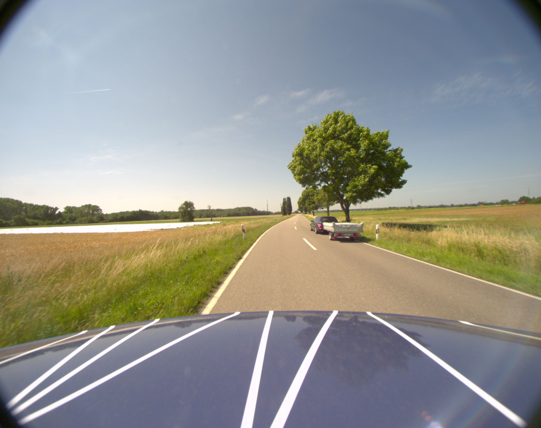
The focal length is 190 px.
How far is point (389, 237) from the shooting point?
11055mm

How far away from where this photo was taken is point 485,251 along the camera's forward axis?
6085mm

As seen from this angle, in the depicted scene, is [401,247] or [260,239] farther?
[260,239]

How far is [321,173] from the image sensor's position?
20.3m

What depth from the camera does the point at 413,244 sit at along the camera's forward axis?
9.33 m

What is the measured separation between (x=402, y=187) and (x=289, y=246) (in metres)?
16.8

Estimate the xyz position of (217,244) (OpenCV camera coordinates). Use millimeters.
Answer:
(-3144, 1638, 11070)

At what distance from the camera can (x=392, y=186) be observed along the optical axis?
19.0 metres

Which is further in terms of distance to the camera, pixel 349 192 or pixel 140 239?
pixel 140 239

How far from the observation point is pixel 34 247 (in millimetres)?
17148

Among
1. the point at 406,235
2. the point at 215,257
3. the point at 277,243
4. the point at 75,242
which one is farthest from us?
the point at 75,242

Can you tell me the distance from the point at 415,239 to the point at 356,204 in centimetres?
1202

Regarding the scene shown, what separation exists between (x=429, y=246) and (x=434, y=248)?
51 centimetres

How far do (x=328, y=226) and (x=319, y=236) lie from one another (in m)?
2.04

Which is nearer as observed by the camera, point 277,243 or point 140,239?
point 277,243

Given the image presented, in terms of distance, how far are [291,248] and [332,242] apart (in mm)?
3202

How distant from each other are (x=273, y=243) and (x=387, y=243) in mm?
5893

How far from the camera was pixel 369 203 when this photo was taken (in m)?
20.4

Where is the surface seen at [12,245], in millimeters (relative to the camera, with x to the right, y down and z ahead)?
(-27495, 3061, 20120)

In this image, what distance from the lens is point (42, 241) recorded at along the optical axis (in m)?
22.3

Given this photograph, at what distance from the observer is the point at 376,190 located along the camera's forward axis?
17.1m

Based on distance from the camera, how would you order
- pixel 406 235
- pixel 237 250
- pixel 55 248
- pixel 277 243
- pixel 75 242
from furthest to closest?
pixel 75 242 > pixel 55 248 > pixel 406 235 > pixel 277 243 > pixel 237 250

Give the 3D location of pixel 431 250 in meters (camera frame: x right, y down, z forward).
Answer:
(6.88, 1.46, 8.19)
